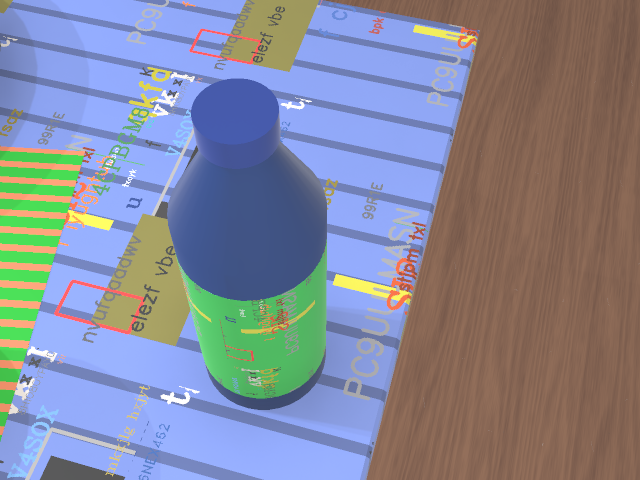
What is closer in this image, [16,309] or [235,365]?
[235,365]

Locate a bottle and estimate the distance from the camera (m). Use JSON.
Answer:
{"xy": [251, 249], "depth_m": 0.314}

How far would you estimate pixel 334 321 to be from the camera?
45.6 cm

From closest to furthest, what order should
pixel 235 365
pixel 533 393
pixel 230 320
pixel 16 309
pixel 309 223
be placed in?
pixel 309 223, pixel 230 320, pixel 235 365, pixel 16 309, pixel 533 393

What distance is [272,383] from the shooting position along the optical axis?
403 mm

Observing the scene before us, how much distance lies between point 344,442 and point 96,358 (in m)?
0.137

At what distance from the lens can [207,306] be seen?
349 millimetres

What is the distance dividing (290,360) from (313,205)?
3.69 inches

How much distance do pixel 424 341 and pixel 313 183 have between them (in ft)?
3.633

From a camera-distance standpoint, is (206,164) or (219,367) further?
(219,367)

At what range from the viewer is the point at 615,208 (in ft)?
5.105

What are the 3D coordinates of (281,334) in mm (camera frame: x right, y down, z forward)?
(-16, 41, 364)

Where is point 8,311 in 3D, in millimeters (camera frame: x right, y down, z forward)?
(-168, 39, 460)

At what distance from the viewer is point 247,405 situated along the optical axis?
16.77 inches

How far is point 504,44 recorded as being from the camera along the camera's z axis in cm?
179.0

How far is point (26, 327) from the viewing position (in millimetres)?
454

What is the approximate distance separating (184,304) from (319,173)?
0.116m

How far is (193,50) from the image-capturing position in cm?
56.9
